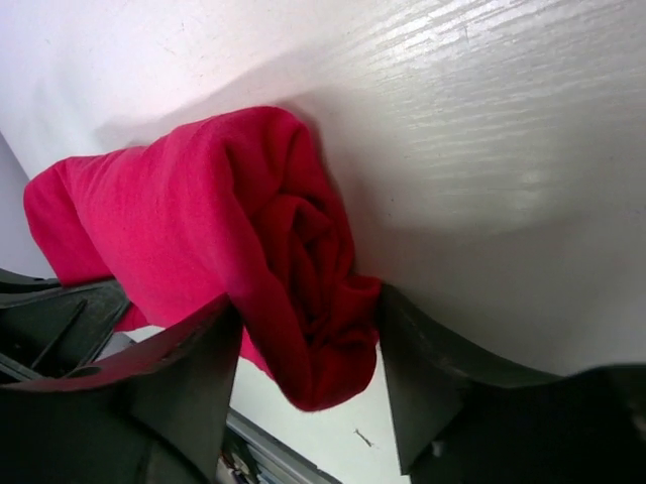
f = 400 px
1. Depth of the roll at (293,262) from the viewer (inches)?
4.9 in.
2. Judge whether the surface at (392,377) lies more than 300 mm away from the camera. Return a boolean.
False
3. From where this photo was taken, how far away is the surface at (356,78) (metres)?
0.110 m.
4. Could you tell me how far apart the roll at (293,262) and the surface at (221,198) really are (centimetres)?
3.1 cm.
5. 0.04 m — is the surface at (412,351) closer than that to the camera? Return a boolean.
False
